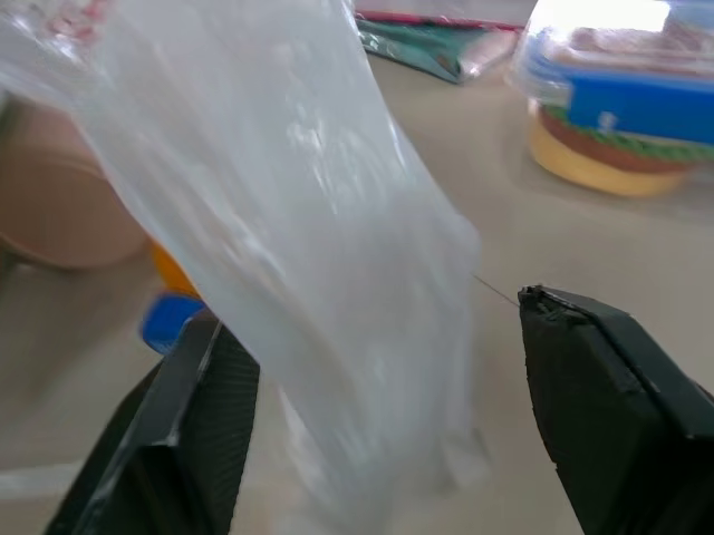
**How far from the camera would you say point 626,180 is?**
20.8cm

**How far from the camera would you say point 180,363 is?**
6.5cm

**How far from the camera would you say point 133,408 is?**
6.2cm

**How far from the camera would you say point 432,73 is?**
31.5cm

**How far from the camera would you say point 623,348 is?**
6.6cm

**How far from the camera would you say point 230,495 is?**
6.9cm

